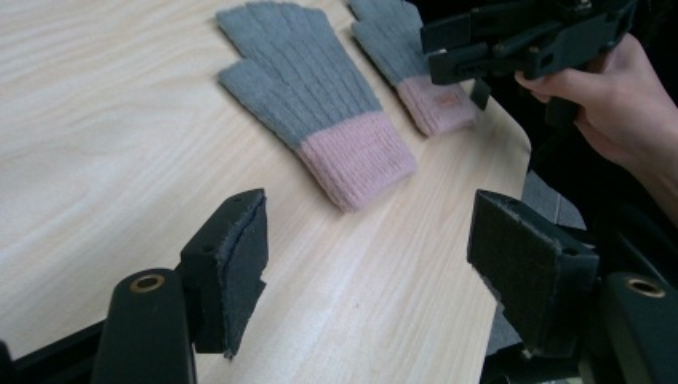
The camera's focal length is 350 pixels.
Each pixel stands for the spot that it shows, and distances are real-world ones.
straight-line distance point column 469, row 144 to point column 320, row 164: 177mm.
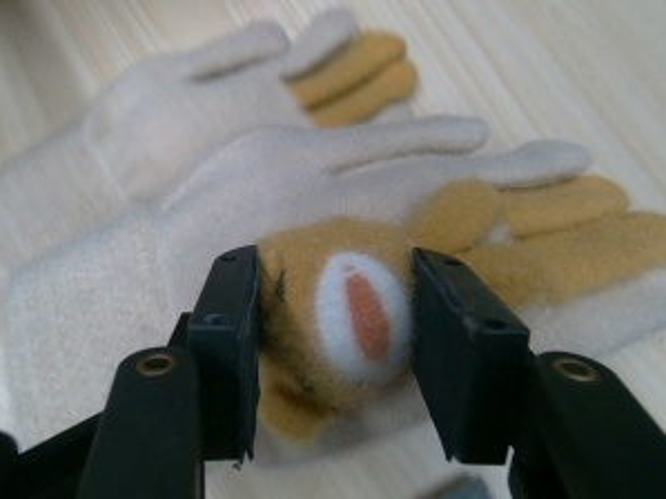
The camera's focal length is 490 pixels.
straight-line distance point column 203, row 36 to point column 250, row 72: 40mm.
